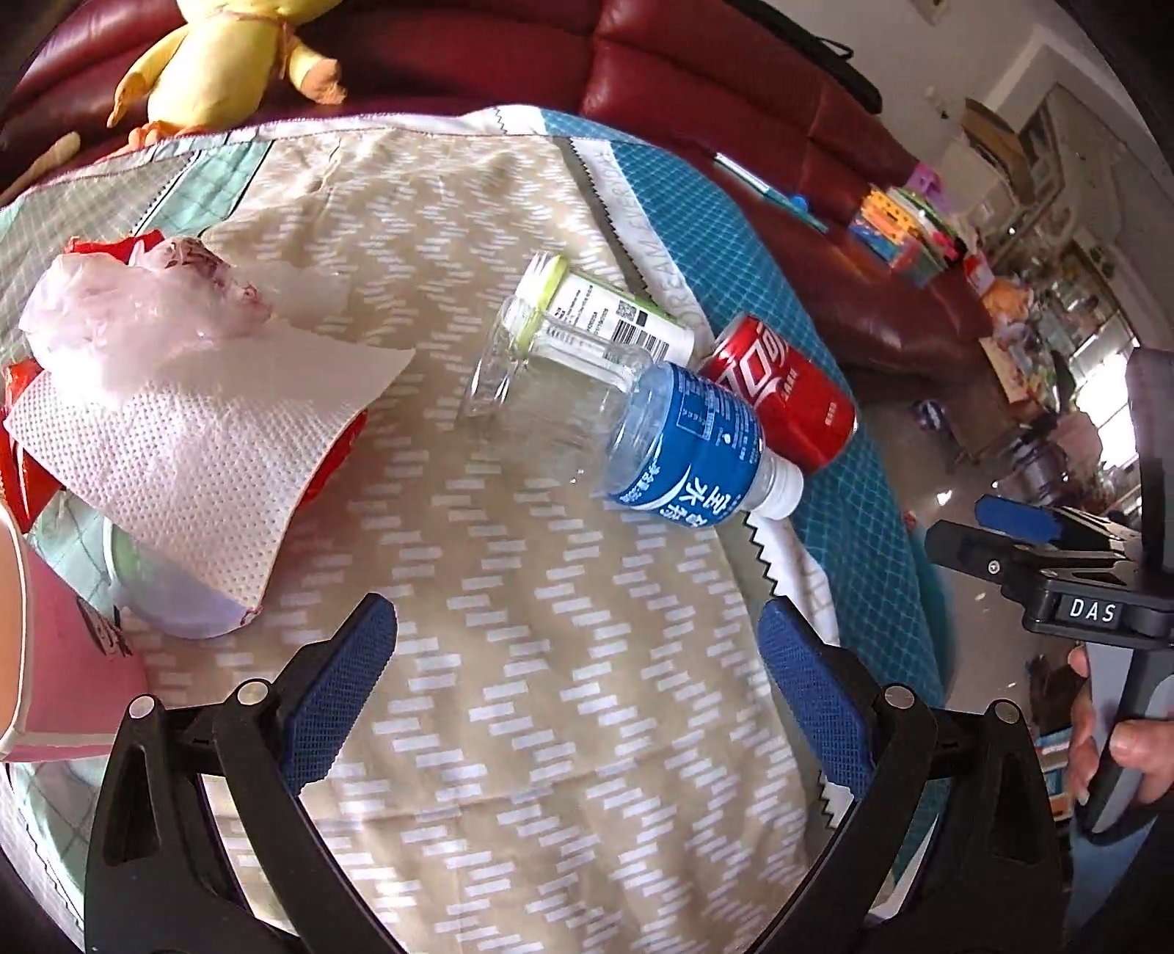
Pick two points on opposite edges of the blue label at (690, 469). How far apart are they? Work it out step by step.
Physical span ≈ 5.7 cm
Edges: (667, 519), (727, 391)
Span in the image = √((727 - 667)² + (519 - 391)²) = 141 px
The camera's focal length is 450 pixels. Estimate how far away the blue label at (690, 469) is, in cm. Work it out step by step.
Distance from the camera = focal length · physical span / span in the image = 450 · 5.7 / 141 = 18.2 cm
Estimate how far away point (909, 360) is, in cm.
92.2
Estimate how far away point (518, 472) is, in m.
0.196
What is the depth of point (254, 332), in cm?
14.6
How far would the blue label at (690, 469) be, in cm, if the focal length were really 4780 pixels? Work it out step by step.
Distance from the camera = focal length · physical span / span in the image = 4780 · 5.7 / 141 = 193.2 cm
